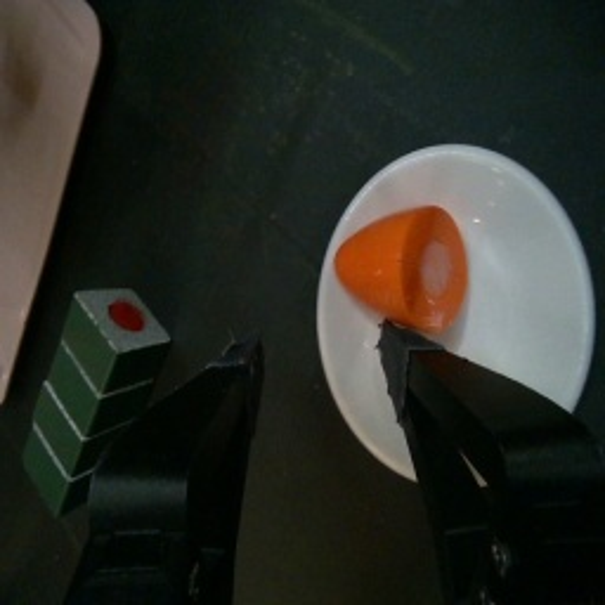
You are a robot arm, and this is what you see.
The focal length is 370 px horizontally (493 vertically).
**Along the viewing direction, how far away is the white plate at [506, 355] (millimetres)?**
137 mm

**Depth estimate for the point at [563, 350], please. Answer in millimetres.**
127 mm

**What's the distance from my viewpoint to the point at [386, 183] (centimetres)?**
15.0 cm

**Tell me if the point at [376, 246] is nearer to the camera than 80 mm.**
no

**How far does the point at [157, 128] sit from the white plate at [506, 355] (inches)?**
7.8 in

